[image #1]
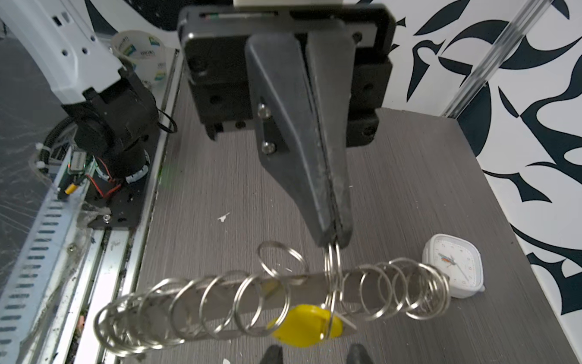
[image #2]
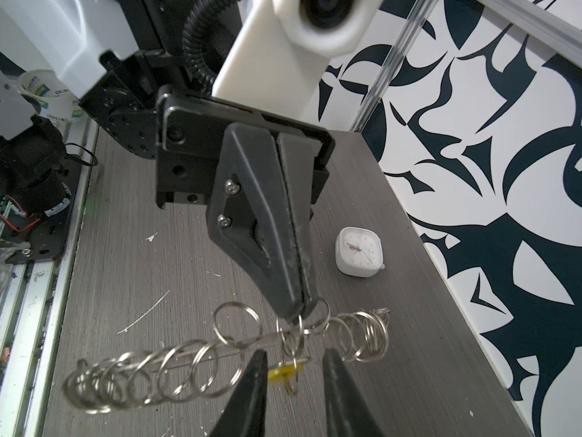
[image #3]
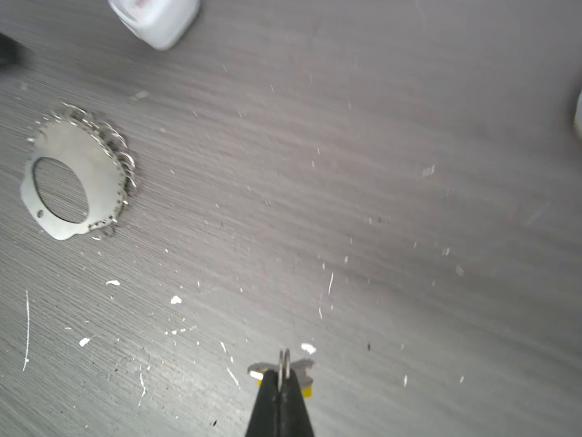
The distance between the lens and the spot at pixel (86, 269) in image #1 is 0.390 m.
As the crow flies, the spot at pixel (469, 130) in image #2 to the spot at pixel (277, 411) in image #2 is 0.646 m.
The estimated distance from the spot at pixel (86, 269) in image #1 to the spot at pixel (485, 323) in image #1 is 0.604 m.
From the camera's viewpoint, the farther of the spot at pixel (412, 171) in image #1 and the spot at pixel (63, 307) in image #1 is the spot at pixel (412, 171) in image #1.
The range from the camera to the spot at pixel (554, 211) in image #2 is 0.419 m.
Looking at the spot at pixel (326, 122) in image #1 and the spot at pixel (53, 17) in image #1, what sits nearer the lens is the spot at pixel (326, 122) in image #1.
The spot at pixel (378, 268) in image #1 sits 0.115 m from the camera.
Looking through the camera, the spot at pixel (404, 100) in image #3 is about 0.290 m away.
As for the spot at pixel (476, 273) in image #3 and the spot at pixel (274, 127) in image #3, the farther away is the spot at pixel (274, 127) in image #3.
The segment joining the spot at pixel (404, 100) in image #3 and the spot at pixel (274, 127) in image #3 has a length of 0.137 m.
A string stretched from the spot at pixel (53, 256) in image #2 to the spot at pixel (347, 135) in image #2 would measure 0.753 m.
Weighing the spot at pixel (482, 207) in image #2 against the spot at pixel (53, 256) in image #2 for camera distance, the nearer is the spot at pixel (53, 256) in image #2.
